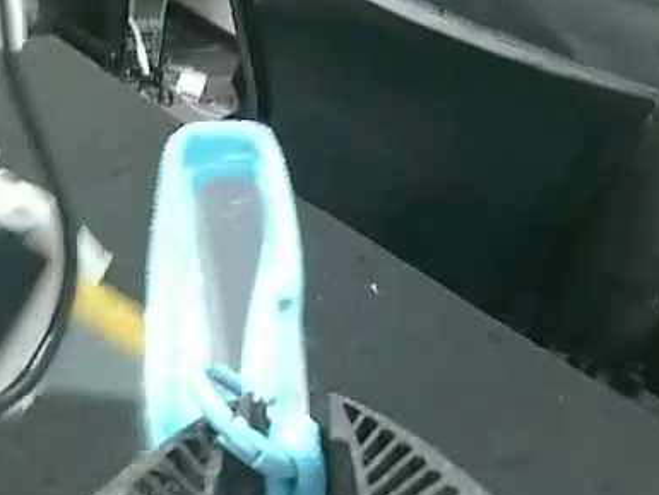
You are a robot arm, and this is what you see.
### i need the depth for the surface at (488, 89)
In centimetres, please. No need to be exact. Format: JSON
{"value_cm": 64}

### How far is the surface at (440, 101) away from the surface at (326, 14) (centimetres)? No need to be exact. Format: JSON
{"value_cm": 13}

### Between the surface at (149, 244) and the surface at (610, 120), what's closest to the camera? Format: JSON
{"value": "surface at (149, 244)"}

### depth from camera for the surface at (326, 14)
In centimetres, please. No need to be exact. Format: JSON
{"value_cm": 69}

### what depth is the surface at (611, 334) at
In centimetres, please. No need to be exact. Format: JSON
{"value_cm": 77}

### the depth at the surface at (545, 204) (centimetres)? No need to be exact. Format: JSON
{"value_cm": 69}

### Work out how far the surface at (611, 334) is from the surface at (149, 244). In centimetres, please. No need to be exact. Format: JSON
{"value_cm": 50}

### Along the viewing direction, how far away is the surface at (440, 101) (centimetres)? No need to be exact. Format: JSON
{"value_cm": 67}

